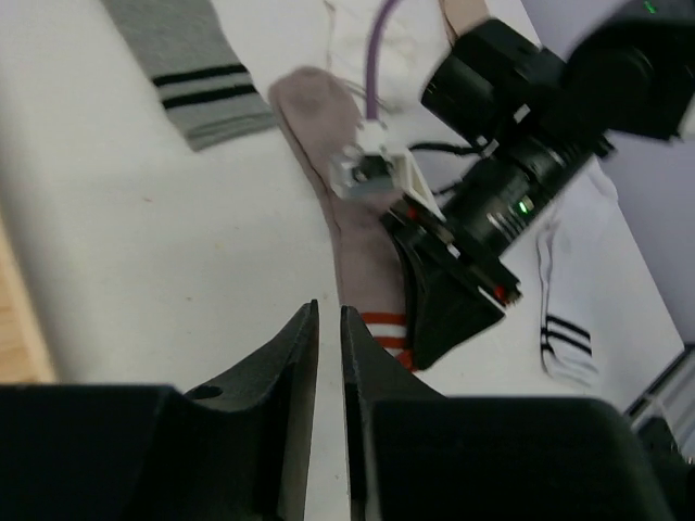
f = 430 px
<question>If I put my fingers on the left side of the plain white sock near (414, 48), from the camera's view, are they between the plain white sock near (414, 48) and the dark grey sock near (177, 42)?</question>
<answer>yes</answer>
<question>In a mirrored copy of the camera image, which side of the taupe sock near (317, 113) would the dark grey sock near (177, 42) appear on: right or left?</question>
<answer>right</answer>
